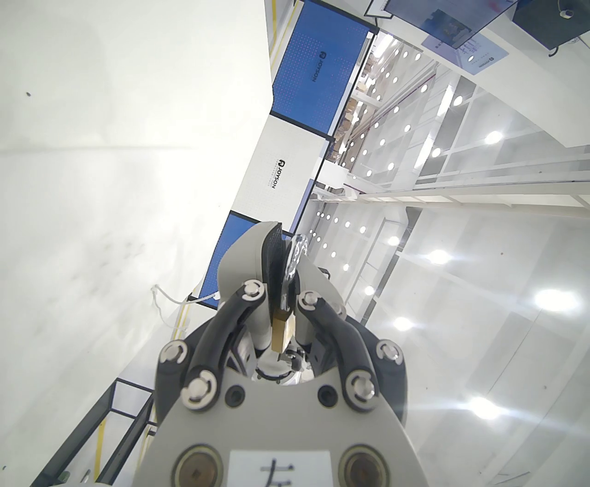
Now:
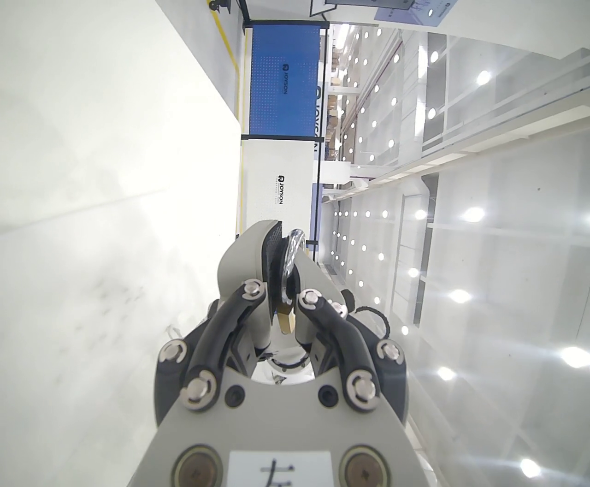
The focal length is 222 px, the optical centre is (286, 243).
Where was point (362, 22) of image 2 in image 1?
[408, 41]
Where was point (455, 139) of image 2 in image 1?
[447, 184]
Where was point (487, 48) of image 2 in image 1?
[507, 112]
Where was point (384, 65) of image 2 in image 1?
[411, 90]
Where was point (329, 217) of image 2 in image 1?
[311, 215]
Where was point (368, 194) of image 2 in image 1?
[353, 206]
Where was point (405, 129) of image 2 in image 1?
[408, 158]
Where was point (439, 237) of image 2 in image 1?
[402, 266]
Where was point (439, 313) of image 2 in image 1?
[379, 333]
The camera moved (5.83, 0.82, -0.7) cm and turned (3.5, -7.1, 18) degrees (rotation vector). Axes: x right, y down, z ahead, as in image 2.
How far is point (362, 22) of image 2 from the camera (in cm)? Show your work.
Same point in image 1: (408, 41)
Lens distortion: too large to triangulate
Depth ≈ 204.0 cm
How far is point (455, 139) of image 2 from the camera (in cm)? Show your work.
Same point in image 1: (447, 184)
Lens distortion: too large to triangulate
Depth ≈ 388.9 cm
